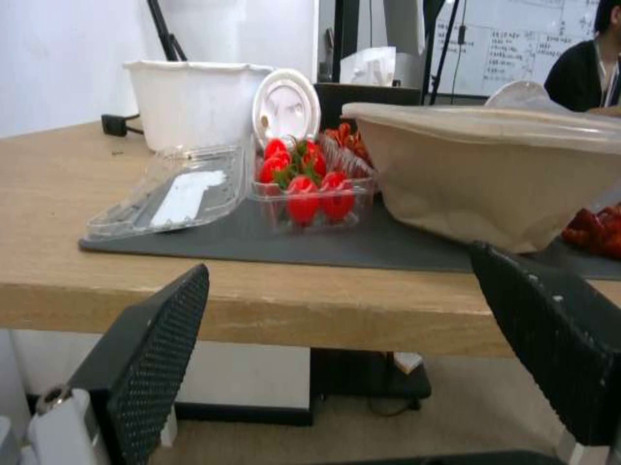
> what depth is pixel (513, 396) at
It's 1185mm away.
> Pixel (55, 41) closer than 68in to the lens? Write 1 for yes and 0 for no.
1
